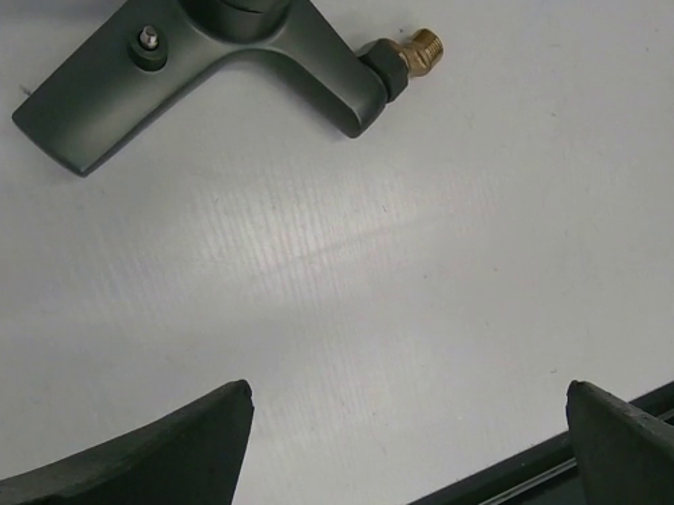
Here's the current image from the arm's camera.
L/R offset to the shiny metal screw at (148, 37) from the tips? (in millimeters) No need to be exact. 102 left
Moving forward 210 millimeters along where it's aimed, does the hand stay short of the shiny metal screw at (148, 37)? Nope
